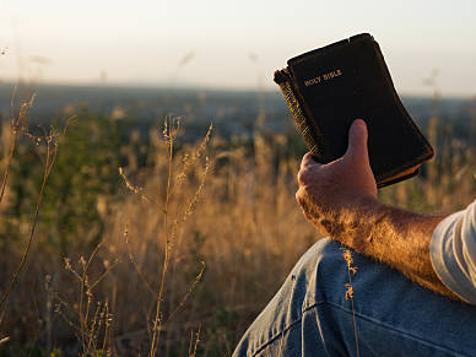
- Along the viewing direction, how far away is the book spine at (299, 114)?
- Roughly 1.199 m
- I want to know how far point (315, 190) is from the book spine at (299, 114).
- Roughly 0.102 m
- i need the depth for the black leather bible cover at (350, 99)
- Roughly 1.204 m
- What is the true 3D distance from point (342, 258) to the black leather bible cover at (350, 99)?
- Roughly 0.199 m
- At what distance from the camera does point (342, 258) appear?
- Roughly 1.109 m
